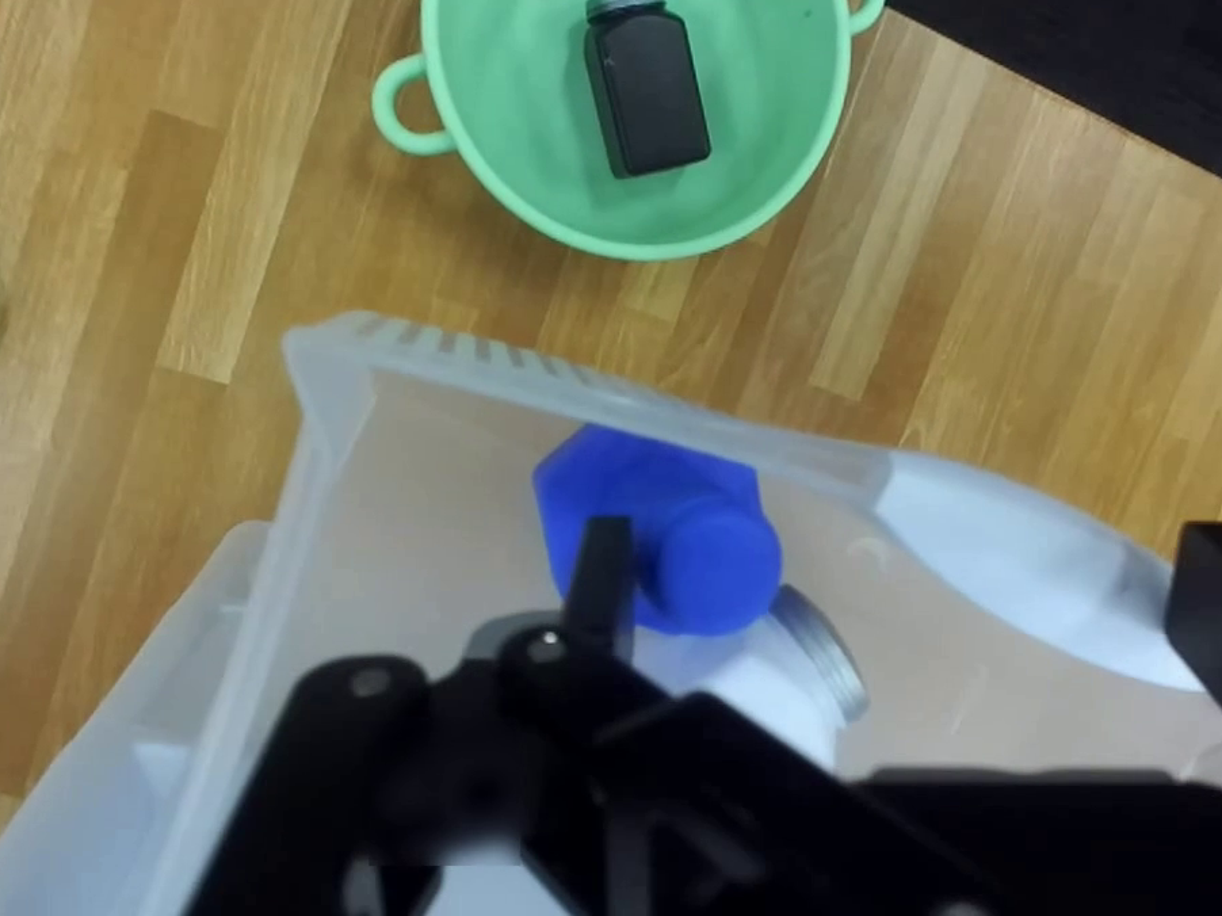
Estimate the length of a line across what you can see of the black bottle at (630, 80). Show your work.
Real size ≈ 4.0 cm
Opposite edges: (592, 89), (694, 67)
Size in pixels = sqrt((694 - 592)^2 + (89 - 67)^2) = 104 px
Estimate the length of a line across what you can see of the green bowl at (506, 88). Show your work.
Real size ≈ 17.3 cm
Opposite edges: (371, 101), (844, 101)
Size in pixels = 844 - 371 = 473 px
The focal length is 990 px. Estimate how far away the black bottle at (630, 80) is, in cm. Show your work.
Depth = focal length * real size / size in pixels = 990 * 4.0 / 104 = 38.1 cm
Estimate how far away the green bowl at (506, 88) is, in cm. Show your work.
Depth = focal length * real size / size in pixels = 990 * 17.3 / 473 = 36.2 cm
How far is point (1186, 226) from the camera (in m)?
0.50
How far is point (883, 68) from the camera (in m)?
0.44
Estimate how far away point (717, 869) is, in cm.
8.4
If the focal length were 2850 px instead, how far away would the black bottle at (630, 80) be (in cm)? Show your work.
Depth = focal length * real size / size in pixels = 2850 * 4.0 / 104 = 109.6 cm
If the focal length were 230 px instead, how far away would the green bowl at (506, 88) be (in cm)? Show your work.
Depth = focal length * real size / size in pixels = 230 * 17.3 / 473 = 8.4 cm
